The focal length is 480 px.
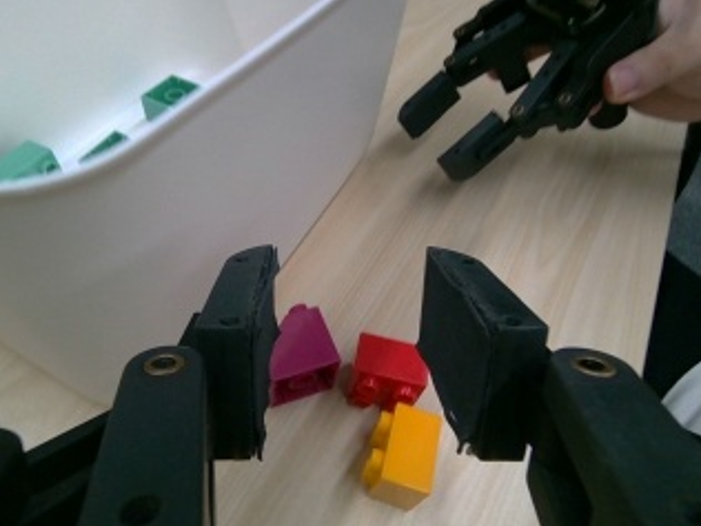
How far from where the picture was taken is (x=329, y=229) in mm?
293

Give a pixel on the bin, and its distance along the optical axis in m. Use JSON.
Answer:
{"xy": [140, 220], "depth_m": 0.119}

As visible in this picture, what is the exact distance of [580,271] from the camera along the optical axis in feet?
0.982

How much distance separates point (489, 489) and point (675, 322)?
22.6cm

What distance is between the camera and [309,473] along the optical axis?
0.678 ft

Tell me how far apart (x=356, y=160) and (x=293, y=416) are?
16.0 centimetres

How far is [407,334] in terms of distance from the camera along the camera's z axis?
0.840ft

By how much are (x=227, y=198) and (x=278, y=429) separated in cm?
11.4

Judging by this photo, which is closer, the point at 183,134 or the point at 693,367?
the point at 183,134

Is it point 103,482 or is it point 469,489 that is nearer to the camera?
point 103,482

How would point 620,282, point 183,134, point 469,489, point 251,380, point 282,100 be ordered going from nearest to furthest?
point 251,380
point 183,134
point 282,100
point 469,489
point 620,282

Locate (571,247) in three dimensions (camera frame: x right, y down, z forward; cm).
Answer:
(13.6, -1.0, 31.1)

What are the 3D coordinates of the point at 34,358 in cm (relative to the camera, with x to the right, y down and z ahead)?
(-12.8, 3.9, 18.5)

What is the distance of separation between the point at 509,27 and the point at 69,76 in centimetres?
26.0

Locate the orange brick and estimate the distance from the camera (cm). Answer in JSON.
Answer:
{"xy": [407, 458], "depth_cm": 18.6}

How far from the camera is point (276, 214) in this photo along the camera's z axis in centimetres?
21.1

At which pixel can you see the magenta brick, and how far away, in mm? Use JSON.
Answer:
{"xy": [305, 356], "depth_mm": 205}

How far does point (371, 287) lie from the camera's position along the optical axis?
0.271m

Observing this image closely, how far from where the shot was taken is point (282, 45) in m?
0.138

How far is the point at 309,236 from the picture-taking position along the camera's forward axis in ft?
0.943
